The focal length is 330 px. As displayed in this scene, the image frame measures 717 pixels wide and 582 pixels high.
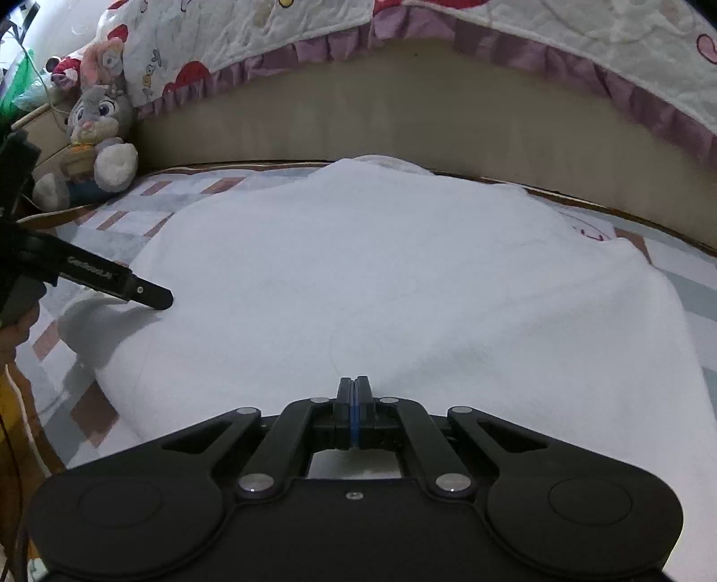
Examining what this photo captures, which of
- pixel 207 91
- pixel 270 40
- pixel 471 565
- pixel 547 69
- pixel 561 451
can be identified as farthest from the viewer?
pixel 207 91

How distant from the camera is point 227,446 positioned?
69mm

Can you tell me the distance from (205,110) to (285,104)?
0.728 ft

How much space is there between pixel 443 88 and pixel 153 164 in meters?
0.81

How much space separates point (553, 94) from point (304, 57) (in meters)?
0.35

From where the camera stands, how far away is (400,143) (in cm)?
43.5

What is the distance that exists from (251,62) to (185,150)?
338 mm

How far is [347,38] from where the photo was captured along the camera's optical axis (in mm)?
345

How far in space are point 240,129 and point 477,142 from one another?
0.44 m

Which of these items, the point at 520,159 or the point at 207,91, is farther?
the point at 207,91

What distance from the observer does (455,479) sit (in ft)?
0.18

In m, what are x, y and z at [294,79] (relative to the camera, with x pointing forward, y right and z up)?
(0.432, -0.092, 0.369)

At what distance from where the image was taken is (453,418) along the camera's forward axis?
0.09 metres

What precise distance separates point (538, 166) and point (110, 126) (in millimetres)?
948

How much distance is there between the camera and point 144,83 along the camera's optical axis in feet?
1.82

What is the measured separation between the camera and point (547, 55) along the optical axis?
0.780ft

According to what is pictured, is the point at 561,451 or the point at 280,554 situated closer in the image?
the point at 280,554

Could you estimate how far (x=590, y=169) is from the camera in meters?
0.31

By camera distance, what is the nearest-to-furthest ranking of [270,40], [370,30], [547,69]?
[547,69] → [370,30] → [270,40]

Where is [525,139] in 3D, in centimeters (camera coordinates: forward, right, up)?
(33.7, 21.7, 21.4)

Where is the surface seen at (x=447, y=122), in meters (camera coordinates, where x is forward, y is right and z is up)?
(0.379, 0.125, 0.250)

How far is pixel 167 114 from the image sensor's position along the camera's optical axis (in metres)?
0.61

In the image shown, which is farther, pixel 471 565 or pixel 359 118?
pixel 359 118
